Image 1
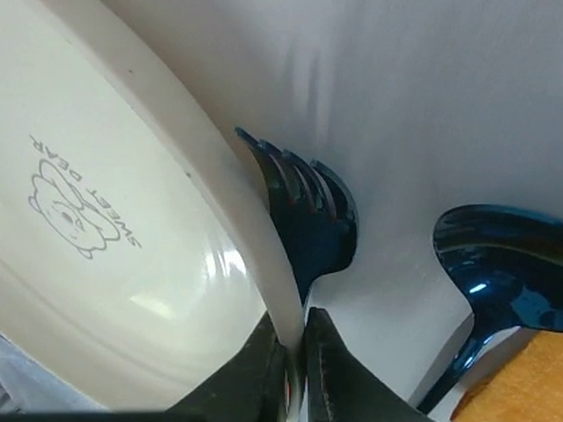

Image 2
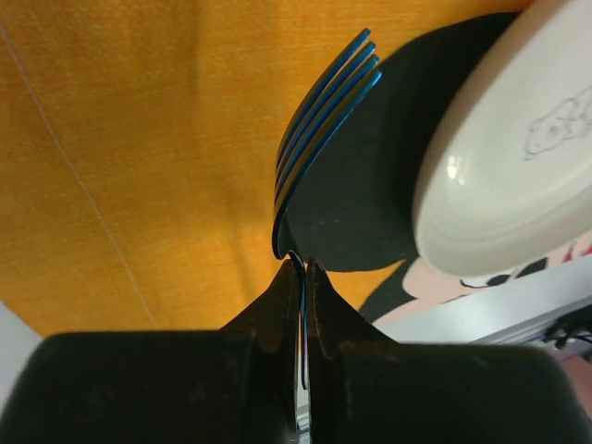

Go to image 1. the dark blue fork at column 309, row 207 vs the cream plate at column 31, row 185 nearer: The dark blue fork
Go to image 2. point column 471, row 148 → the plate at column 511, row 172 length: 0.05 meters
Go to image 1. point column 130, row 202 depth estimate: 0.15 meters
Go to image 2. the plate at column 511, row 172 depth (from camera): 0.20 meters
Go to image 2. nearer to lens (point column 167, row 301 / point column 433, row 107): Point column 433, row 107
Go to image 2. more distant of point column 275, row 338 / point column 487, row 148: Point column 487, row 148
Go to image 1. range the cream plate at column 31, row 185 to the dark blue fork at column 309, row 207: 0.11 meters
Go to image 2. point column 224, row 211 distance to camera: 0.15 meters
